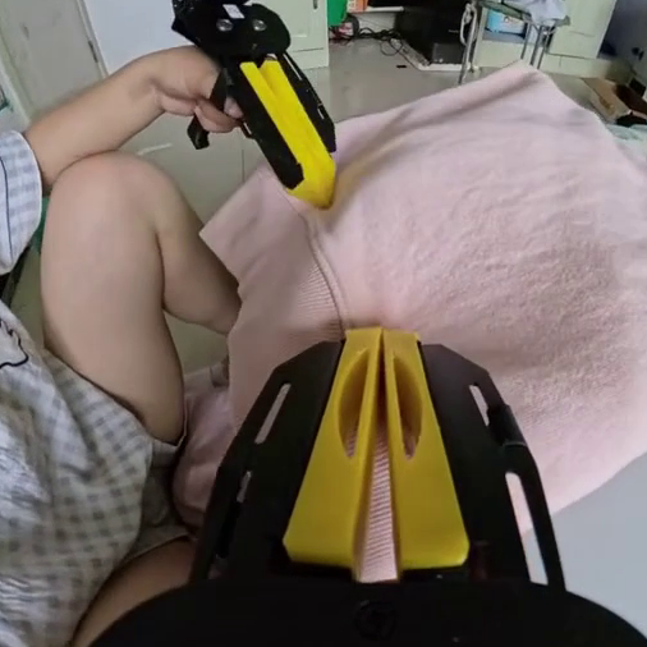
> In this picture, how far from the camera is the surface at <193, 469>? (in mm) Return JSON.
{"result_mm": 443}
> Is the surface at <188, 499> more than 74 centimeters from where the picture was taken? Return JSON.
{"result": false}
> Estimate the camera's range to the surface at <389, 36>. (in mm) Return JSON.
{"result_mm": 1762}
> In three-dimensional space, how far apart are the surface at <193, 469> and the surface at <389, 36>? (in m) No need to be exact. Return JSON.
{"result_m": 2.40}
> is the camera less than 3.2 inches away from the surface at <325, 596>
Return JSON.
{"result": true}
